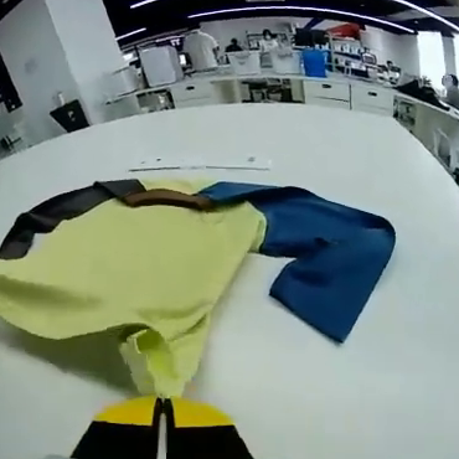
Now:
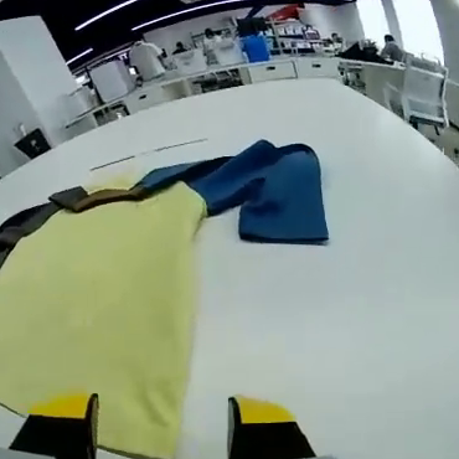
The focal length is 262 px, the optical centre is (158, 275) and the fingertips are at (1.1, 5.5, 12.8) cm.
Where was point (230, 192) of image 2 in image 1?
[291, 239]
